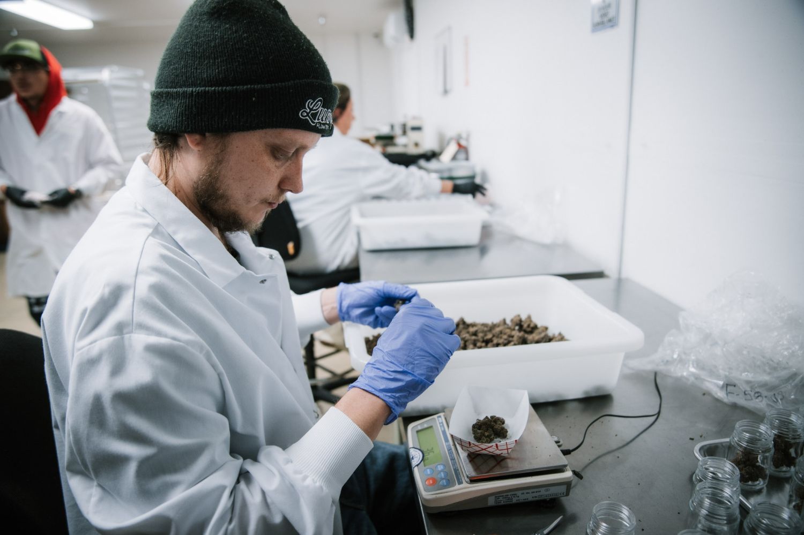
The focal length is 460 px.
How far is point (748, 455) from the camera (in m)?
0.74
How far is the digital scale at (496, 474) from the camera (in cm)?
73.0
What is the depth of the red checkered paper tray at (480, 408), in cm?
85.3
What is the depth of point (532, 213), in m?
2.06
